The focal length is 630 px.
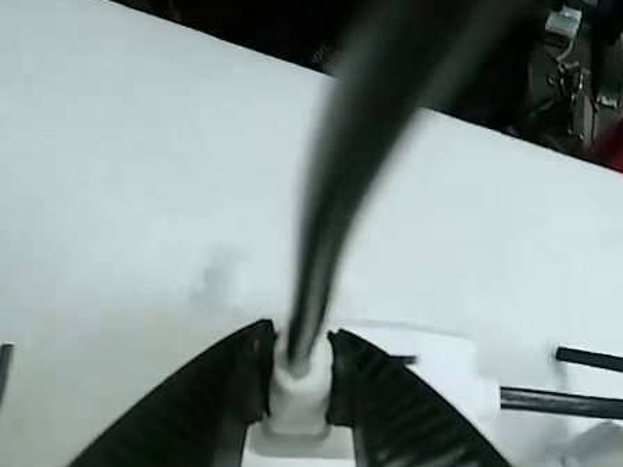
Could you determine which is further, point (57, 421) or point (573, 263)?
point (573, 263)

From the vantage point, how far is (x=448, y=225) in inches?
10.03

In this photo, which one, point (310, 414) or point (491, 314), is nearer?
point (310, 414)

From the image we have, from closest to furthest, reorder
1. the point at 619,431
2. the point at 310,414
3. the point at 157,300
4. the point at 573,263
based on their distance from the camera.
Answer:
the point at 310,414 → the point at 619,431 → the point at 157,300 → the point at 573,263

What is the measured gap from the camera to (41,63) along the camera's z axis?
276 millimetres

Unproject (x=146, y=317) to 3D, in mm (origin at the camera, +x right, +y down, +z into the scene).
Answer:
(-55, 28, 212)

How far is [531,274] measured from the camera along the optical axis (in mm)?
247

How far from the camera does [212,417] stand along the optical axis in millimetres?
103

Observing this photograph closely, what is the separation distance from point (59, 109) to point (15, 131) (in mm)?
20

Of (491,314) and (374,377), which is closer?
(374,377)

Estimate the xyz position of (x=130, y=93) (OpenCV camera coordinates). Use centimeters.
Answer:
(-7.7, -5.9, 27.2)

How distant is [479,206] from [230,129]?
0.357 ft

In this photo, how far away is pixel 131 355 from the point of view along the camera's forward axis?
0.203 m

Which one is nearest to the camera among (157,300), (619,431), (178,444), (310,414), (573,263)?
(178,444)

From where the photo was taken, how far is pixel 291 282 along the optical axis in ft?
0.746

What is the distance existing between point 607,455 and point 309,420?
9.4cm

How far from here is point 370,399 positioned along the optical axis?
0.108 metres

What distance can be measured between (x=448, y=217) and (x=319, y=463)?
0.376 feet

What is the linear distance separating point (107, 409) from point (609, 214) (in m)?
0.215

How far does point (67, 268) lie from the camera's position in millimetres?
218

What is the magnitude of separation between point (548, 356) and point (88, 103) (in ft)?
0.679

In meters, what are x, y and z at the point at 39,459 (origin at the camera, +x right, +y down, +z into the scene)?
(-0.078, 0.065, 0.181)

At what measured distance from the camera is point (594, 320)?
239mm
